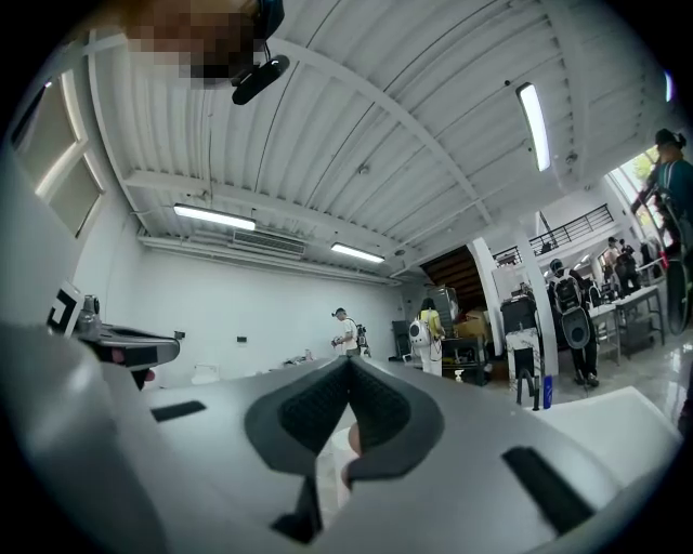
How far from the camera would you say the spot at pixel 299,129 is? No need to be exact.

123 centimeters.

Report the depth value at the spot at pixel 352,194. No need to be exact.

Roughly 212 centimeters.

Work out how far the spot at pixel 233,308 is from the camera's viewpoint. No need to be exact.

Somewhere near 271 centimeters.

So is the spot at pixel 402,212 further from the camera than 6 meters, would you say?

no

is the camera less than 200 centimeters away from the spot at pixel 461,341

no

